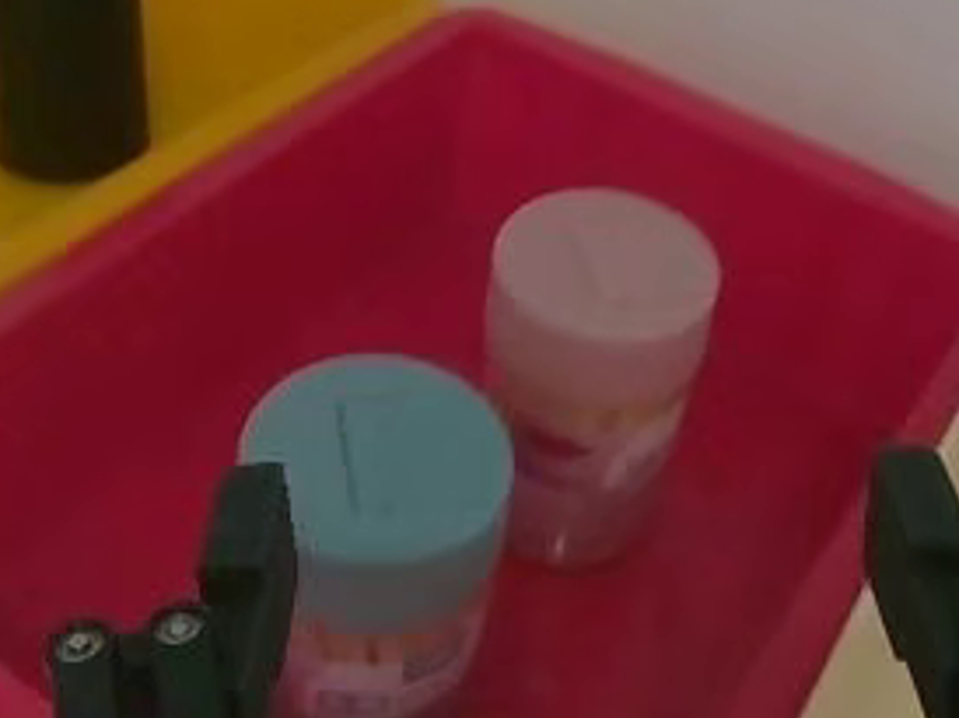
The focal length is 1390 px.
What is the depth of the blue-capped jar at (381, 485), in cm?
26.3
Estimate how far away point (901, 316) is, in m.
0.362
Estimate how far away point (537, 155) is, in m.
0.408
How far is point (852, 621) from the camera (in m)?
0.242
